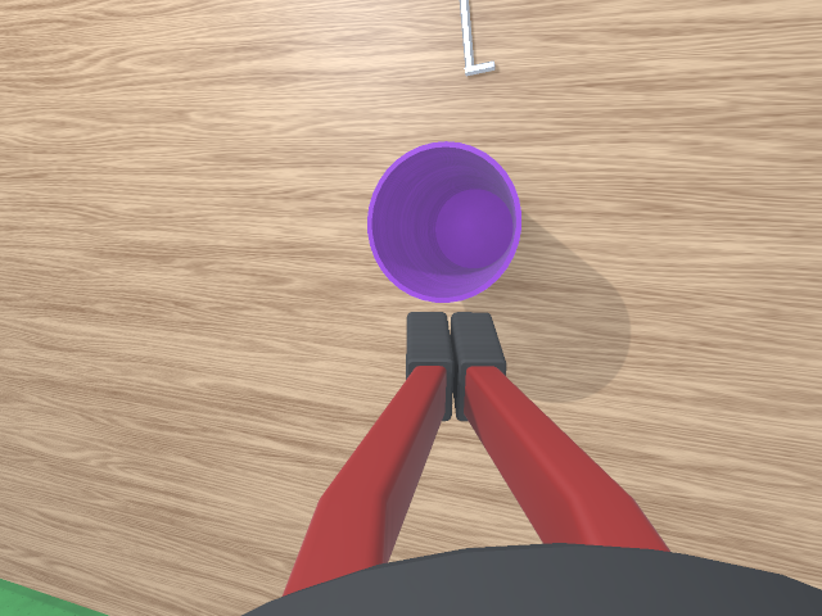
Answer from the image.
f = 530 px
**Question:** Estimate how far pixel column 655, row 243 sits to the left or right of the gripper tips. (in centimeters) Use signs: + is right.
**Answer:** 15.3

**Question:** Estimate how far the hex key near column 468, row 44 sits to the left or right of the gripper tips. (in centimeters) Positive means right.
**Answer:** 3.1

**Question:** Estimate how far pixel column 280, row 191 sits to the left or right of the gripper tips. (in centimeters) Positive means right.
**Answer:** -11.7

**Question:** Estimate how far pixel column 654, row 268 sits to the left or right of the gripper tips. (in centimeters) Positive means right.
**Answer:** 15.3

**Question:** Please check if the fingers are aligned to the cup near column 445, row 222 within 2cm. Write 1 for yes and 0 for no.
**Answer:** 0

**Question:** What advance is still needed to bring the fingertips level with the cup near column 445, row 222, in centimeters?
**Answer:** 26.4

